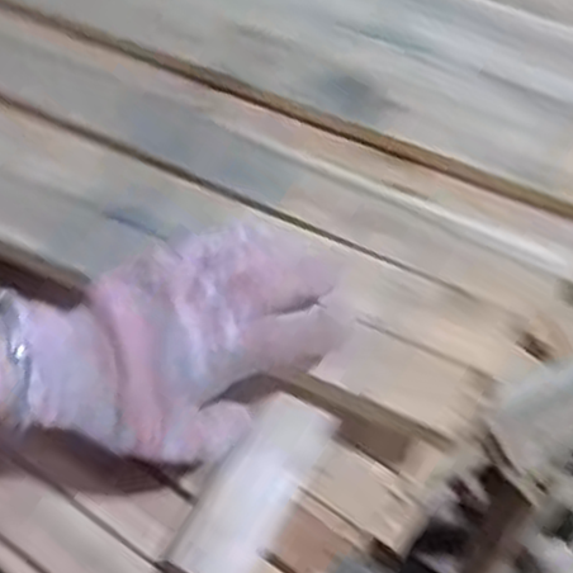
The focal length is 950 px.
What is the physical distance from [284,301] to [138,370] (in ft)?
0.281

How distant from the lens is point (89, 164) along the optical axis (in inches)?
23.84

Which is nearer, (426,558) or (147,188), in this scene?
(147,188)

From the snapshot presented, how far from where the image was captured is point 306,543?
2.026 ft

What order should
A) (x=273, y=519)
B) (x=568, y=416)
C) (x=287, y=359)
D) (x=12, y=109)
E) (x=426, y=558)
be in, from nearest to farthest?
1. (x=287, y=359)
2. (x=273, y=519)
3. (x=12, y=109)
4. (x=568, y=416)
5. (x=426, y=558)

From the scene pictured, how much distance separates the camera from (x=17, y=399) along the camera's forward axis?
0.458 metres

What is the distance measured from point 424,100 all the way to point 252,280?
19.3cm

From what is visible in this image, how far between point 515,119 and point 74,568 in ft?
1.282

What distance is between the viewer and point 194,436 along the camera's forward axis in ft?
1.619

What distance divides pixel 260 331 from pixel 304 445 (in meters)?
0.105

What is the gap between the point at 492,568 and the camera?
135.2 cm

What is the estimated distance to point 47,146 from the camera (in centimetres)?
61.3

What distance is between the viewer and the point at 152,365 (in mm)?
472

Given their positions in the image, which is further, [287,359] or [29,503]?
[29,503]

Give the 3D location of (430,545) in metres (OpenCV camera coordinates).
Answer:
(0.201, 0.364, 1.352)

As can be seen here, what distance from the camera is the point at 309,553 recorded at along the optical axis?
2.050 feet

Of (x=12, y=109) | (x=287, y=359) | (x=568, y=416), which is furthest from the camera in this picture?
(x=568, y=416)

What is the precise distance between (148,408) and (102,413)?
24 mm

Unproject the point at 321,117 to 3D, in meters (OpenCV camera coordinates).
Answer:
(0.022, -0.109, 0.621)

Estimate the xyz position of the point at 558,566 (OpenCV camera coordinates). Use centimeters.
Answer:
(37.7, 38.9, 135.1)

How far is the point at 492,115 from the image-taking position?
618 mm

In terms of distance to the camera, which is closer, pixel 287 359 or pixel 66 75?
pixel 287 359

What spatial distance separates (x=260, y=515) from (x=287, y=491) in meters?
0.021
